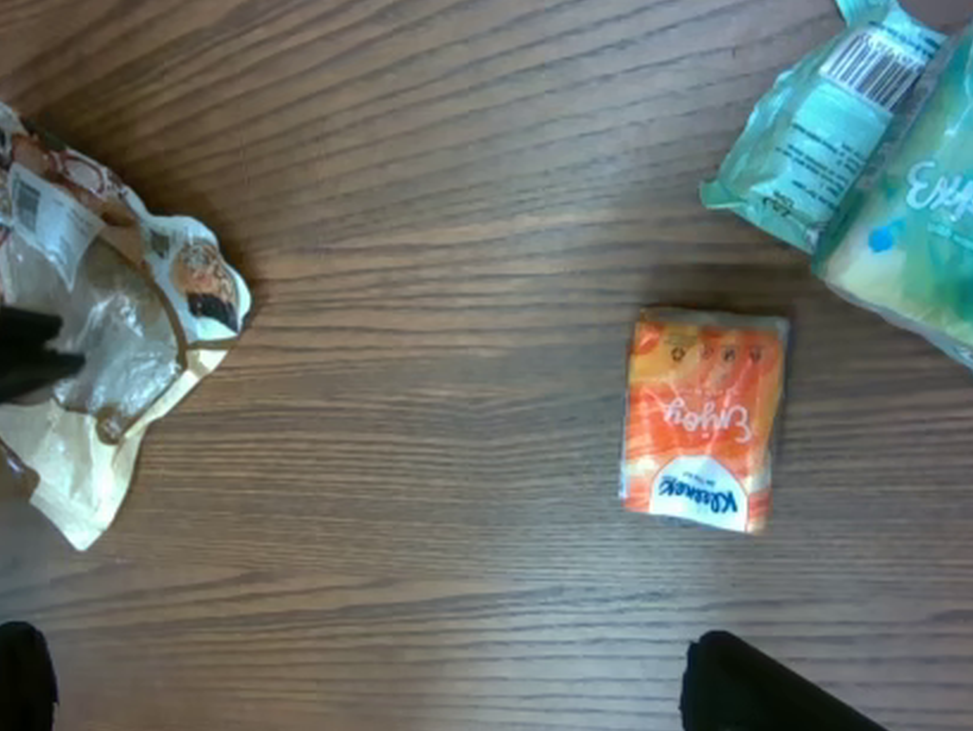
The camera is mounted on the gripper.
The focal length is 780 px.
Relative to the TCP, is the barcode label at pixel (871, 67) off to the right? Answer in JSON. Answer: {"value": true}
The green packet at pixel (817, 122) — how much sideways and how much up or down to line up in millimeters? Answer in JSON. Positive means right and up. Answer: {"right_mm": 130, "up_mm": 47}
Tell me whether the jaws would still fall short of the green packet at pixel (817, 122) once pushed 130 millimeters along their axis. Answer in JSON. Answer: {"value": true}
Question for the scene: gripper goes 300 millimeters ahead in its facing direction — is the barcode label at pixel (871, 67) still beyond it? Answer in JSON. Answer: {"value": false}
